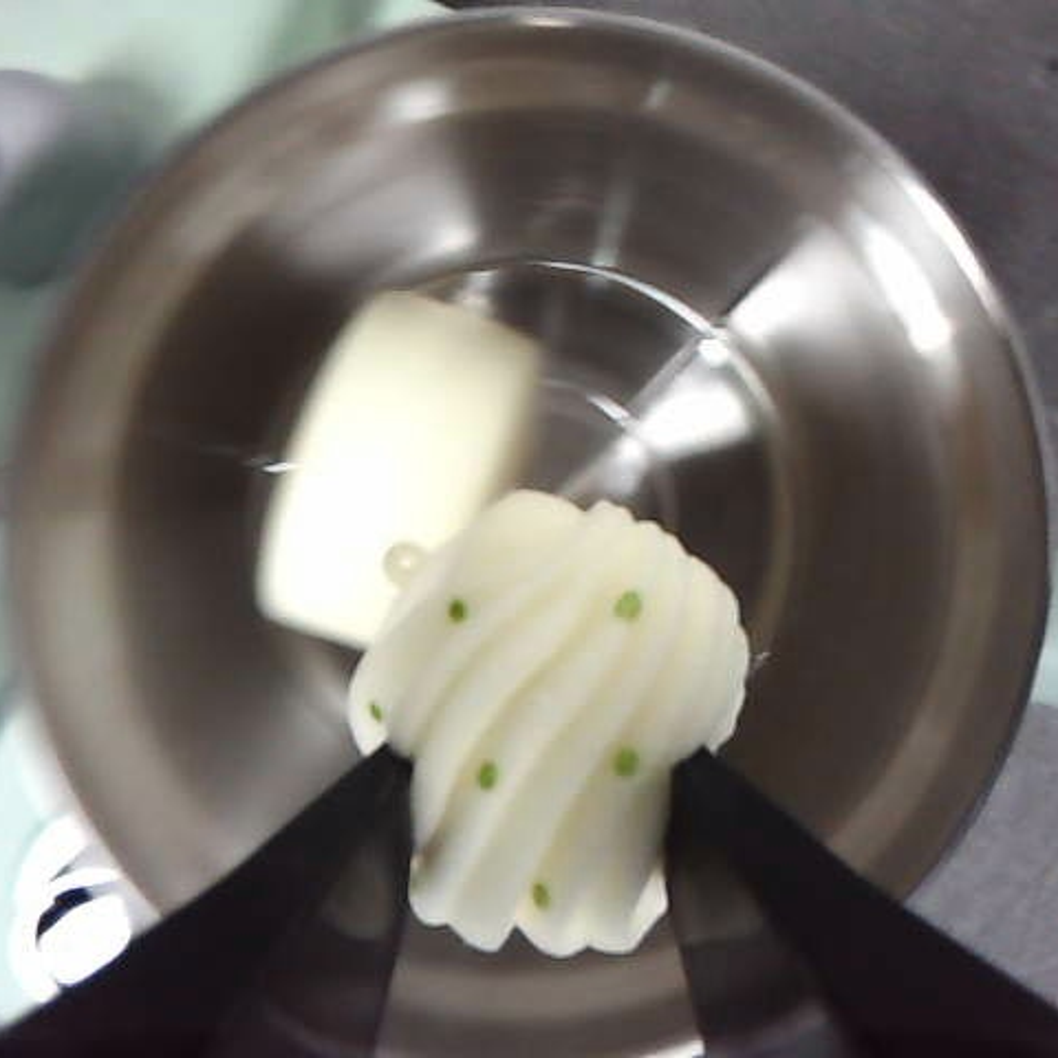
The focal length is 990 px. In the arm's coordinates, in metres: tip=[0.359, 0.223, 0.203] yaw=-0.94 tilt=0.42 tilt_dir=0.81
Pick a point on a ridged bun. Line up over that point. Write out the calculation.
Ridged bun: pixel (549, 752)
Spot straight below the gripper: (541, 764)
Error right in the image ≈ 0.001 m
Error up in the image ≈ 0.005 m
Image right, in the arm's axes = (cos(yaw), sin(yaw)) = (cos(-0.94), sin(-0.94)) = (0.590, -0.808)
Image up, in the arm's axes = (-sin(yaw), cos(yaw)) = (0.808, 0.590)
Move = error right · image right + error up · image up = 0.001 · (0.590, -0.808) + 0.005 · (0.808, 0.590) = (0.005, 0.002) m
Goal = tip + move = (0.359, 0.223) + (0.005, 0.002) = (0.364, 0.225) m
Length of the move = √(0.005² + 0.002²) = 0.005 m
Already lined up (within 0.02 m)? 0.005 < 0.02, so yes
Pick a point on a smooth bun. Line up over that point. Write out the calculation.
Smooth bun: pixel (395, 463)
Spot straight below the gripper: (541, 764)
Error right in the image ≈ -0.027 m
Error up in the image ≈ 0.041 m
Image right, in the arm's axes = (cos(yaw), sin(yaw)) = (cos(-0.94), sin(-0.94)) = (0.590, -0.808)
Image up, in the arm's axes = (-sin(yaw), cos(yaw)) = (0.808, 0.590)
Move = error right · image right + error up · image up = -0.027 · (0.590, -0.808) + 0.041 · (0.808, 0.590) = (0.017, 0.046) m
Goal = tip + move = (0.359, 0.223) + (0.017, 0.046) = (0.376, 0.269) m
Length of the move = √(0.017² + 0.046²) = 0.049 m
Already lined up (within 0.02 m)? 0.049 ≥ 0.02, so no
